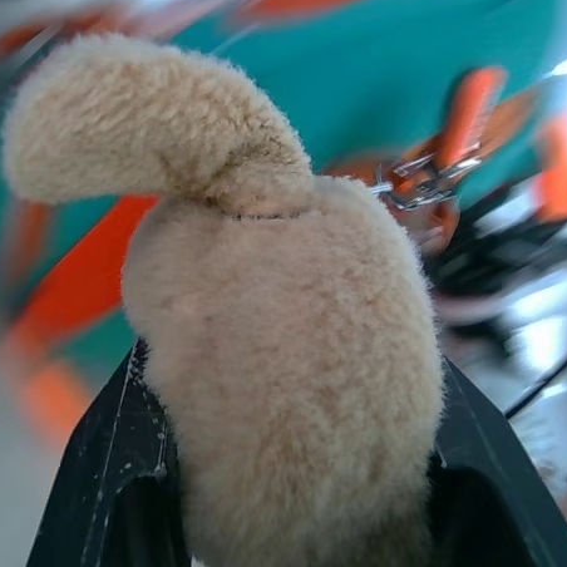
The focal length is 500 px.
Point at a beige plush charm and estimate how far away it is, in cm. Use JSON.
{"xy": [284, 360], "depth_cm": 5.9}
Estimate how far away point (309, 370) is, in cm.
5.8
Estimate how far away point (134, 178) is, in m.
0.065
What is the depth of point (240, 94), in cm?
6.4
